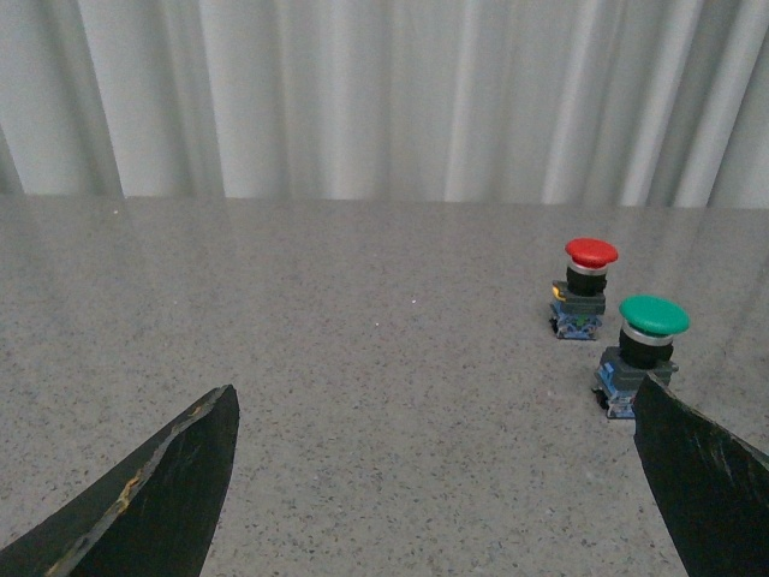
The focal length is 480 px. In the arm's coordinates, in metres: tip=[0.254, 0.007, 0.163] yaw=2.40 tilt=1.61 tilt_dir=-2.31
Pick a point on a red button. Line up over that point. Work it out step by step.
Red button: pixel (591, 253)
Where the gripper would land: below the image
Error right in the image ≈ 0.147 m
Error up in the image ≈ 0.247 m
Image right, in the arm's axes = (cos(yaw), sin(yaw)) = (cos(2.40), sin(2.40)) = (-0.737, 0.675)
Image up, in the arm's axes = (-sin(yaw), cos(yaw)) = (-0.675, -0.737)
Move = error right × image right + error up × image up = 0.147 × (-0.737, 0.675) + 0.247 × (-0.675, -0.737) = (-0.275, -0.083) m
Target = tip + move = (0.254, 0.007) + (-0.275, -0.083) = (-0.021, -0.076) m
Length of the move = √((-0.275)² + (-0.083)²) = 0.287 m
Already lined up (within 0.02 m)? 0.287 ≥ 0.02, so no
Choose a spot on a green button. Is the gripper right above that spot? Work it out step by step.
Green button: pixel (653, 315)
Where the gripper would land: below the image
Error right in the image ≈ 0.151 m
Error up in the image ≈ 0.161 m
Image right, in the arm's axes = (cos(yaw), sin(yaw)) = (cos(2.40), sin(2.40)) = (-0.737, 0.675)
Image up, in the arm's axes = (-sin(yaw), cos(yaw)) = (-0.675, -0.737)
Move = error right × image right + error up × image up = 0.151 × (-0.737, 0.675) + 0.161 × (-0.675, -0.737) = (-0.220, -0.017) m
Target = tip + move = (0.254, 0.007) + (-0.220, -0.017) = (0.034, -0.010) m
Length of the move = √((-0.220)² + (-0.017)²) = 0.221 m
Lined up (within 0.02 m)? 0.221 ≥ 0.02, so no
